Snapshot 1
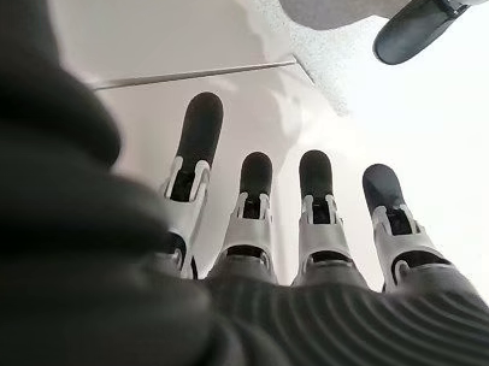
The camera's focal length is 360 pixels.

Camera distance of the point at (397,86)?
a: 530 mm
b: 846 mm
a: 530 mm
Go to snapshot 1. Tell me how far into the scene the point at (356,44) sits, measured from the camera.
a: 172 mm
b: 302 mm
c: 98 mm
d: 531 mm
d: 531 mm
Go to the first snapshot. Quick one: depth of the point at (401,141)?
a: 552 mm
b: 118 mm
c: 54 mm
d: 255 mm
a: 552 mm
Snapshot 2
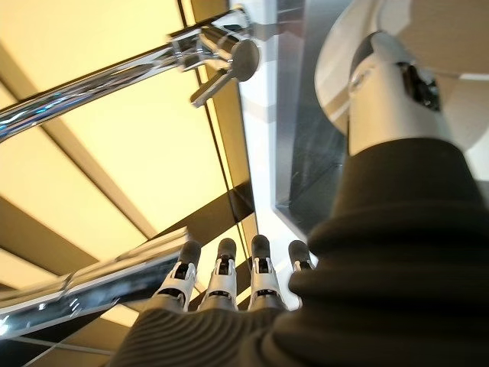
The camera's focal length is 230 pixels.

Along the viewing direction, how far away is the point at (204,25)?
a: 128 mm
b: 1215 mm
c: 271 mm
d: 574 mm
c: 271 mm
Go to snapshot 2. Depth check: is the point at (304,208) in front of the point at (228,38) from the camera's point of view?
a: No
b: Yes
a: No
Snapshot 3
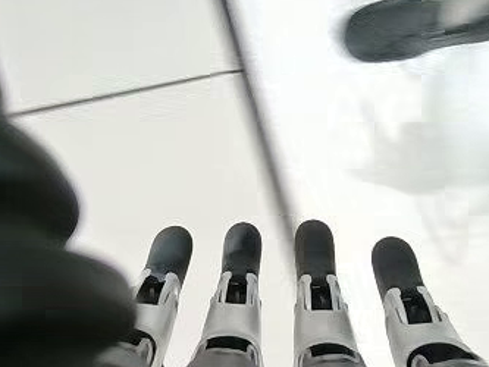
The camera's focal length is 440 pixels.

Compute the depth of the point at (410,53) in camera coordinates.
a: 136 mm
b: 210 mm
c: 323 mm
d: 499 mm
d: 499 mm
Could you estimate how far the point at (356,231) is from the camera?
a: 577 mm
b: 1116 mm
a: 577 mm
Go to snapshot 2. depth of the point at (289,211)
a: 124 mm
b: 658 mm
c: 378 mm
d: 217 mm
b: 658 mm
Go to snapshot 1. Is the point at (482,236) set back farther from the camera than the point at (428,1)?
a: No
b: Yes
b: Yes
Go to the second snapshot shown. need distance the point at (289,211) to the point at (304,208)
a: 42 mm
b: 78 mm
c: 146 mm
a: 42 mm
